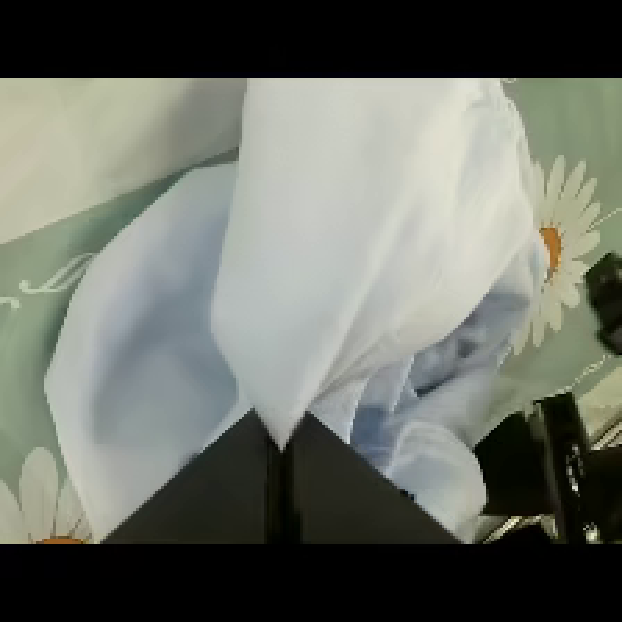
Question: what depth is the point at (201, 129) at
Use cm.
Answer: 25.2 cm

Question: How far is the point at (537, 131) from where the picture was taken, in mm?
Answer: 365 mm

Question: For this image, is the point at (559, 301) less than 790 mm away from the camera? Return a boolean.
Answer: true

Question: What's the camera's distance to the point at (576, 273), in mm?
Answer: 432 mm

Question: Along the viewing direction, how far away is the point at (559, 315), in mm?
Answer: 435 mm

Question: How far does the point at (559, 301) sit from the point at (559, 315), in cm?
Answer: 1.0 cm

